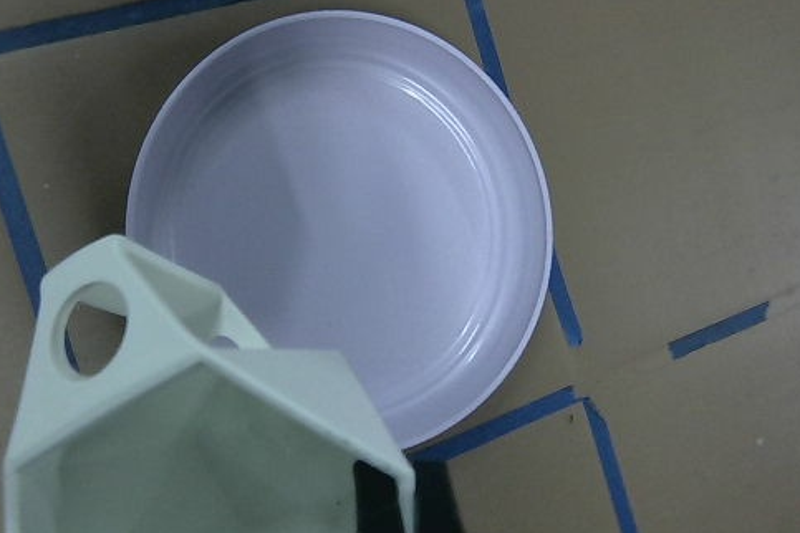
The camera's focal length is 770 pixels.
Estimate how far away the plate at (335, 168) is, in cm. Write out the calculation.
Physical size ≈ 19.5 cm
Edges: (197, 68), (533, 327)
Apparent size = sqrt((533 - 197)^2 + (327 - 68)^2) = 424 px
Depth = focal length * physical size / apparent size = 770 * 19.5 / 424 = 35.4 cm
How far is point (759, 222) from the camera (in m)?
0.445
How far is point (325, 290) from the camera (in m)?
0.358
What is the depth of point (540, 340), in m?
0.397
